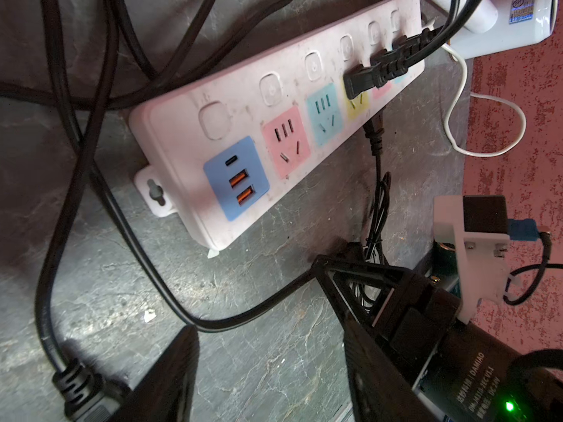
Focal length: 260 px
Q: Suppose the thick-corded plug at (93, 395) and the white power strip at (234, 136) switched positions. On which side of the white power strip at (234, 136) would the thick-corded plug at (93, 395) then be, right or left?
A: Right
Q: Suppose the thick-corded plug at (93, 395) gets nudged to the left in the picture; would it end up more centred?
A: No
